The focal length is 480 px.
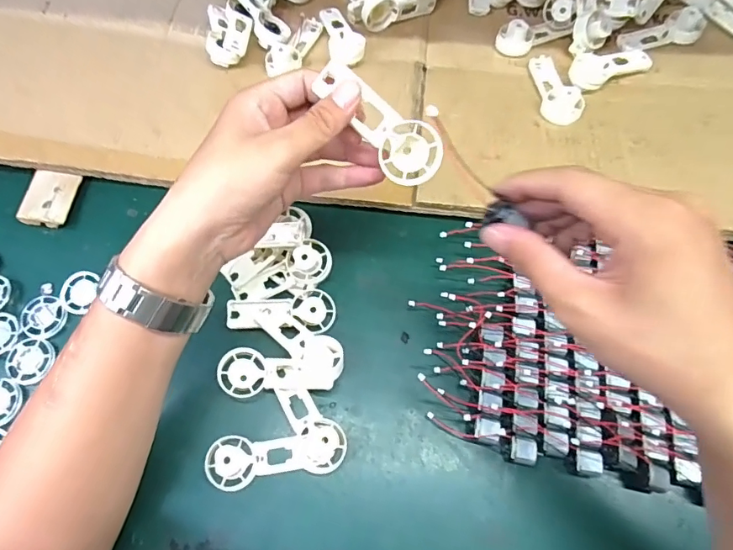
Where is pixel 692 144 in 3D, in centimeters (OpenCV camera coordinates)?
(32.0, -12.9, 50.4)

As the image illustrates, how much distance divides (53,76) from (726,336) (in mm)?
613

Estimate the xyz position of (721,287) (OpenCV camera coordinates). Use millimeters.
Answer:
(150, 5, 217)

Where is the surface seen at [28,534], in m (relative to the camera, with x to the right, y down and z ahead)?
(-0.196, 0.150, 0.265)

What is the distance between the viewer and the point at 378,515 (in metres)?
0.373

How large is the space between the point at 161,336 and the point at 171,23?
17.79 inches

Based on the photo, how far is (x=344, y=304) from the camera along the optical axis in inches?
17.10

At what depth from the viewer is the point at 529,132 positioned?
1.663 feet

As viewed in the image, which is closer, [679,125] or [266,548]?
[266,548]

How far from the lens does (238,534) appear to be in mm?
360

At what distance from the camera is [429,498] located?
0.379 m

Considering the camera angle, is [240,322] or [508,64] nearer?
[240,322]

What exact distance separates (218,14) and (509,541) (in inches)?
23.32

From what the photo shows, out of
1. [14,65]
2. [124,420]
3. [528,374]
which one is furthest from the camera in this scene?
[14,65]

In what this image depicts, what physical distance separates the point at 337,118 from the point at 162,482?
0.308m

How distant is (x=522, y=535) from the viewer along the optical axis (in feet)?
1.225

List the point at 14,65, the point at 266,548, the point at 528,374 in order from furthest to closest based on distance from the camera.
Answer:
1. the point at 14,65
2. the point at 528,374
3. the point at 266,548

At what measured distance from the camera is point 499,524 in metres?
0.376

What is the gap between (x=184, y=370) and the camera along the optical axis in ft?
1.298

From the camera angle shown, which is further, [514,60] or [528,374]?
[514,60]

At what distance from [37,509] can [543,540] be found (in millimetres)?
345

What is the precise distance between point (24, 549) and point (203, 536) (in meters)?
0.127

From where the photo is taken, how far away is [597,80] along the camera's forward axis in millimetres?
527
